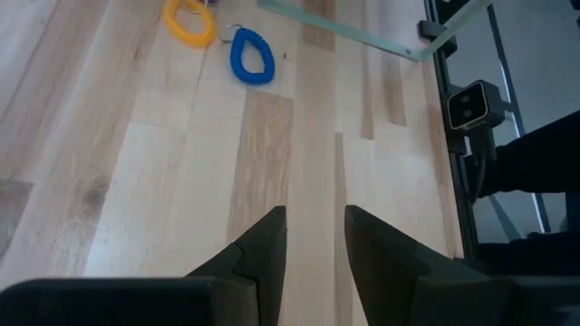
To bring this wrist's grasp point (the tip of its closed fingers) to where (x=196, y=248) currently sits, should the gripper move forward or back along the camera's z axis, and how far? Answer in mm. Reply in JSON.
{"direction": "forward", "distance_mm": 103}

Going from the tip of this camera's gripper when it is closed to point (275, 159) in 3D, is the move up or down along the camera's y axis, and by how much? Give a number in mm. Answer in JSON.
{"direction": "up", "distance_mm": 24}

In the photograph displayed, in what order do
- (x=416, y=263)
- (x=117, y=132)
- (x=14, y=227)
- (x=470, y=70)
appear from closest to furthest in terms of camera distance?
(x=416, y=263) < (x=14, y=227) < (x=117, y=132) < (x=470, y=70)

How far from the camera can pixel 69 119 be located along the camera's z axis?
0.704ft

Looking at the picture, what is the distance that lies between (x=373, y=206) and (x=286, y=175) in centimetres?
8.7

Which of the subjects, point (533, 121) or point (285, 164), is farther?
point (533, 121)

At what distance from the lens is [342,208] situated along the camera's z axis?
0.856 feet

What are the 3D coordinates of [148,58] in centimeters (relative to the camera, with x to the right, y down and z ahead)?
(-12.4, -9.3, 25.1)

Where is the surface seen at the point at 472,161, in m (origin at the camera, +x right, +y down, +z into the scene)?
(0.197, -0.005, 0.318)

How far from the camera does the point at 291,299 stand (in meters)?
0.221

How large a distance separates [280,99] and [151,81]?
11.3cm

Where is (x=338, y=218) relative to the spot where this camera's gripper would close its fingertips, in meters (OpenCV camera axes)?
(0.031, 0.027, 0.147)

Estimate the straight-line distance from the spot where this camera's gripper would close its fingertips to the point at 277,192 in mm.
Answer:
139

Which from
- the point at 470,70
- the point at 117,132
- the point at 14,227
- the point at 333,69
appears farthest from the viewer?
the point at 470,70

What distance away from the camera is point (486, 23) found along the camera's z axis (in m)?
2.015

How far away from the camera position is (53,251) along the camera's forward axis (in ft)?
0.607

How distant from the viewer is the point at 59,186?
198mm

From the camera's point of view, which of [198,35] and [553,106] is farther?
[553,106]

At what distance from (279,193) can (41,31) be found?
0.229m

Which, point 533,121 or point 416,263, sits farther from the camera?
point 533,121

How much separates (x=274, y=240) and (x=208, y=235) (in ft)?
0.515

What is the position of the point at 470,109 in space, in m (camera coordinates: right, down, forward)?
(0.190, -0.060, 0.310)

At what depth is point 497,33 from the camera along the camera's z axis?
6.602 ft

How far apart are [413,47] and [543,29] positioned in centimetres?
273.6

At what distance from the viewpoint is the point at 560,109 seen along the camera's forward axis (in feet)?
6.371

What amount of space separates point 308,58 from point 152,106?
0.531 feet

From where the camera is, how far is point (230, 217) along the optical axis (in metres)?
0.228
